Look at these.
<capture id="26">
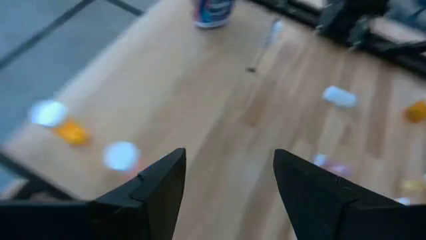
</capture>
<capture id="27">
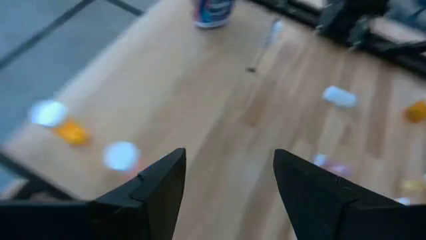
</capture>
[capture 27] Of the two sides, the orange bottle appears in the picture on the left.
